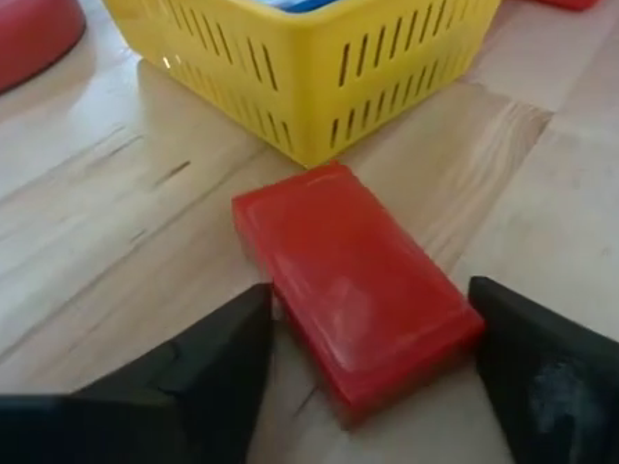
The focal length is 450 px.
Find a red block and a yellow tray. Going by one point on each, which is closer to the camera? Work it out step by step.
Red block: at (387, 323), depth ~ 9.0 cm
Yellow tray: at (312, 75), depth ~ 11.0 cm
Depths: 9.0 < 11.0
Answer: red block
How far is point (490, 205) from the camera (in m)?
0.134
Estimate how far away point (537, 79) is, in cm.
18.2
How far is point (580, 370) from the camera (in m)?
0.065
